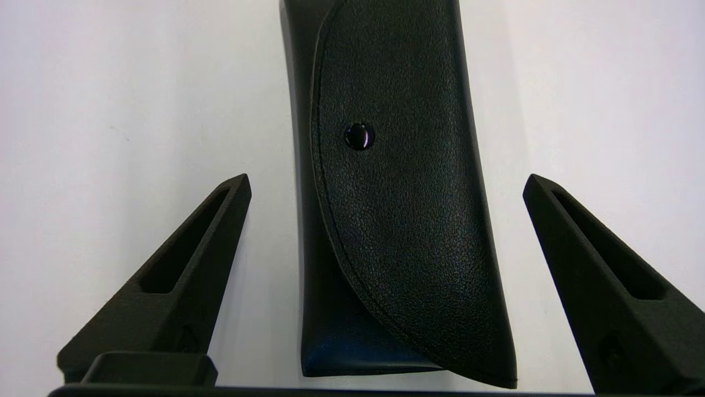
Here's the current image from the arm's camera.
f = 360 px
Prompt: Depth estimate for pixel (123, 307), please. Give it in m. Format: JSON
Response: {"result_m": 0.073}

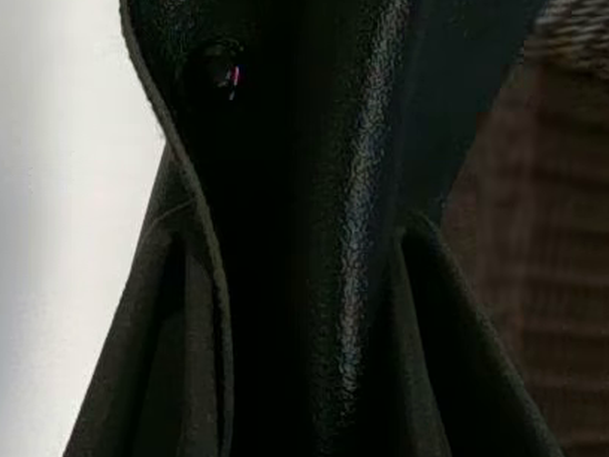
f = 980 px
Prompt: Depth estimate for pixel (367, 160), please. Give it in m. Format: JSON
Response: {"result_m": 0.099}

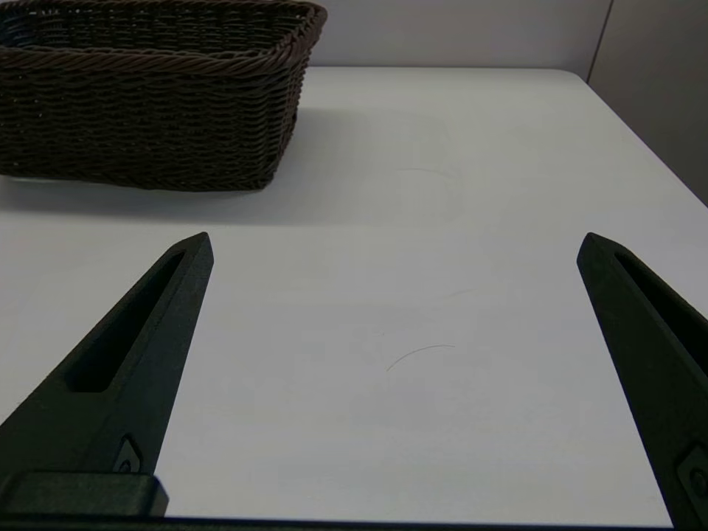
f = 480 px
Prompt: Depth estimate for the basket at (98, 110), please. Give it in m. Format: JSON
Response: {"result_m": 0.343}

